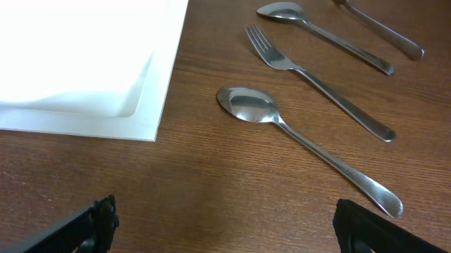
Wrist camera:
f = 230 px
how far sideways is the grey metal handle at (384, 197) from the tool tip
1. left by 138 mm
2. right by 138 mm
2
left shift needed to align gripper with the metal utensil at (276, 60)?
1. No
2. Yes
1
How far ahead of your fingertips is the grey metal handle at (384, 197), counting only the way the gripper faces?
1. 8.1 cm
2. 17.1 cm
1
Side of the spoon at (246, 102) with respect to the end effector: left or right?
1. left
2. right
2
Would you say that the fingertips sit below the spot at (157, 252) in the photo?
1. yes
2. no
2
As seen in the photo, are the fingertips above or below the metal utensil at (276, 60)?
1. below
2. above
1
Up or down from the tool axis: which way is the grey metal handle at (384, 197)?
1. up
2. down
2
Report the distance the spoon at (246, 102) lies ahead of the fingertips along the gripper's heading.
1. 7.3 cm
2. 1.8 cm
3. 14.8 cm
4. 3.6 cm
3
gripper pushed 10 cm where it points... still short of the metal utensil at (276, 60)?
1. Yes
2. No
1
